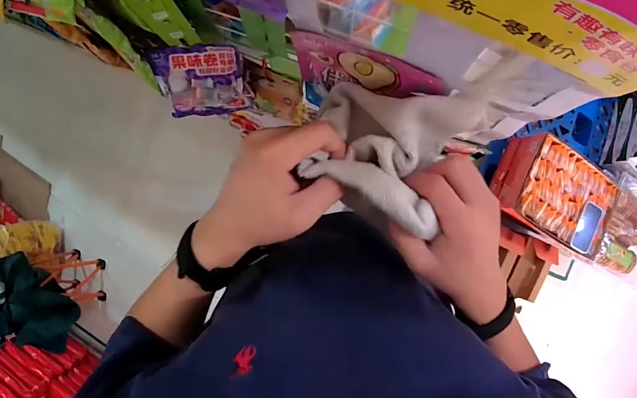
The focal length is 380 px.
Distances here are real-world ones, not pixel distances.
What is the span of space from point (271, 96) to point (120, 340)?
0.408 metres

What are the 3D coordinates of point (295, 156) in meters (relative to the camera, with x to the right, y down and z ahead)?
(-0.017, -0.031, 0.273)

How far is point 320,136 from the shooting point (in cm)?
27.8

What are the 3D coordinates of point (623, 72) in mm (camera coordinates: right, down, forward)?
(158, -63, 140)

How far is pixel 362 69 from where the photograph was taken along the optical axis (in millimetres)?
304

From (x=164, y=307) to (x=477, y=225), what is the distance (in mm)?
295

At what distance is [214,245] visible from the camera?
0.985ft

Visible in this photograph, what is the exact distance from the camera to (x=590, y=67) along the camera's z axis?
6.02 inches

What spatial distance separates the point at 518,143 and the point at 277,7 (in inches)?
51.24

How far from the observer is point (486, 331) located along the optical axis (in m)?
0.331

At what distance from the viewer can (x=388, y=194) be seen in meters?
0.259

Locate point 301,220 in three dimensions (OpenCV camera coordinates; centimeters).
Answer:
(-1.3, 1.6, 28.2)

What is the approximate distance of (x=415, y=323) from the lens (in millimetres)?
278

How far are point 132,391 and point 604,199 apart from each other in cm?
131.9

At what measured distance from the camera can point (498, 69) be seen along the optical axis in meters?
0.235

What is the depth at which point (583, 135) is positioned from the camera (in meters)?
1.303
